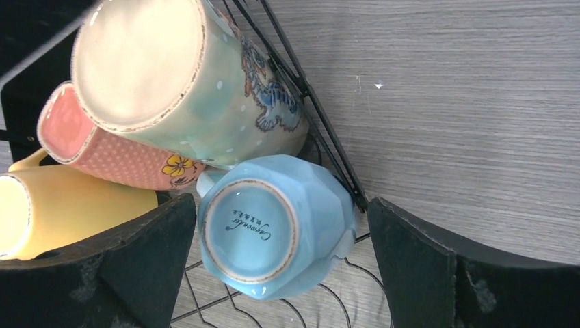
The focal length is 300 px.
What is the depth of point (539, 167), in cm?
21.7
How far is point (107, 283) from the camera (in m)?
0.076
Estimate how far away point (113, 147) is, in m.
0.189
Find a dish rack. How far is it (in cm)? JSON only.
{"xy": [329, 152], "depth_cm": 24.8}
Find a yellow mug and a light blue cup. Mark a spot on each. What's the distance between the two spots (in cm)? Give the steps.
Yellow mug: at (63, 205), depth ≈ 20.3 cm
Light blue cup: at (276, 222), depth ≈ 13.2 cm
Difference in the image plane ≈ 15.1 cm
Depth difference = 20.3 − 13.2 = 7.1 cm
Straight-line distance = √(difference in the image plane² + depth difference²) = √(15.1² + 7.1²) = 16.7 cm
